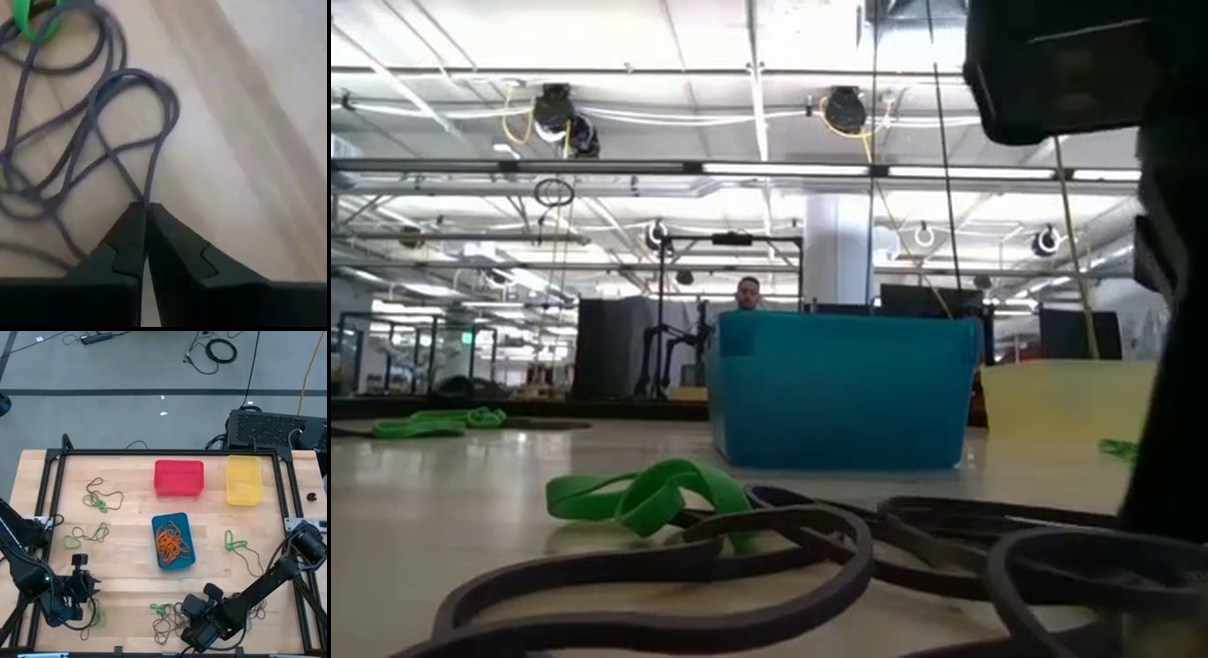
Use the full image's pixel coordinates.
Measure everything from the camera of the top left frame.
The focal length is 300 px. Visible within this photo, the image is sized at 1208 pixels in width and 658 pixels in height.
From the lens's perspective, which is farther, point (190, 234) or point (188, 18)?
point (188, 18)

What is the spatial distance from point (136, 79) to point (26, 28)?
0.048 m

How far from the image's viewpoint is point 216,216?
0.372 ft

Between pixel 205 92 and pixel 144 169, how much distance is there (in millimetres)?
38

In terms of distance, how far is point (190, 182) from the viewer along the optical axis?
11.4 centimetres

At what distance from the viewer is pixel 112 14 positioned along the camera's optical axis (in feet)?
0.381

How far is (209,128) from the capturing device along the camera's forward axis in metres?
0.115

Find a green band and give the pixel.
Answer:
(42, 18)

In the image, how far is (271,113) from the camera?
0.384 ft

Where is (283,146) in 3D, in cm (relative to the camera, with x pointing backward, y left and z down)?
(-11.7, -4.4, -0.6)

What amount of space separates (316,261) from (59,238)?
9.5 centimetres

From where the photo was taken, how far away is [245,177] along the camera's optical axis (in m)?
0.115

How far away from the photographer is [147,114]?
11.4 centimetres

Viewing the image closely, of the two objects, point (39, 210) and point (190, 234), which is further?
point (39, 210)

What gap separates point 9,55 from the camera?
11.3cm

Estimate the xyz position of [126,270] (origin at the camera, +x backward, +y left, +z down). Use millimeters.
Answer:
(-60, 8, 22)

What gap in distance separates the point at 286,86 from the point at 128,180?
0.069m
